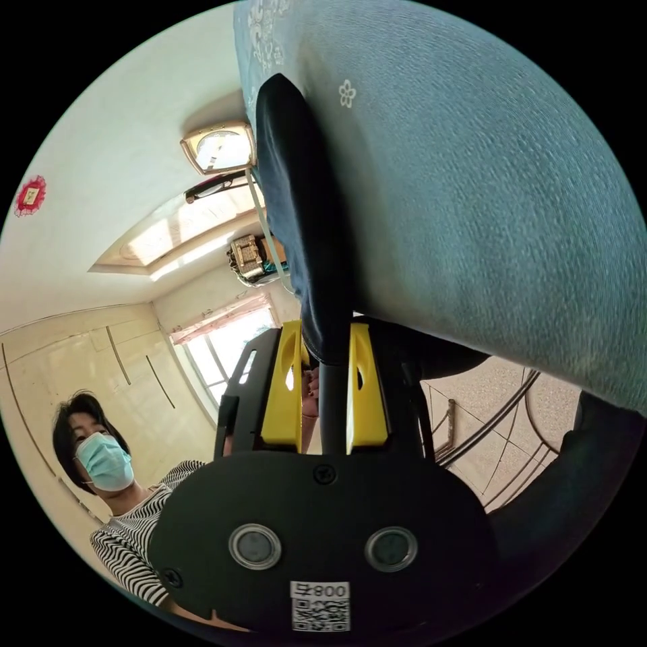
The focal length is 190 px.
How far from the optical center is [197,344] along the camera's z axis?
4.39m

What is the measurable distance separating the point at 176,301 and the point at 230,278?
1539 millimetres

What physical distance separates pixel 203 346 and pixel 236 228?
3326mm

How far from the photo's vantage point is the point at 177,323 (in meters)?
3.89

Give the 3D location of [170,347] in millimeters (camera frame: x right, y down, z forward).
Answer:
(-4140, 411, 4033)

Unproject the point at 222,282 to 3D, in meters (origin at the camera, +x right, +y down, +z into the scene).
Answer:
(-2.372, -1.128, 3.845)

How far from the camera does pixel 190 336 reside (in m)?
4.05

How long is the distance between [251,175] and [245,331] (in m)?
3.80

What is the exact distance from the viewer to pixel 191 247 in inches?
95.97

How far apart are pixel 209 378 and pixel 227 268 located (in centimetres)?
313.6

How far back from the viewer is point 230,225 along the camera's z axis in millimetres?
2492

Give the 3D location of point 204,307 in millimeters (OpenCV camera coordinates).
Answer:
(-2876, -570, 3916)

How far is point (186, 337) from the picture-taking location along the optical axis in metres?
4.05

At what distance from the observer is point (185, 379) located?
14.217 ft

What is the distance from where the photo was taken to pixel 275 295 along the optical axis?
14.052 ft

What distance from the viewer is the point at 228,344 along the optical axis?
4.53 meters
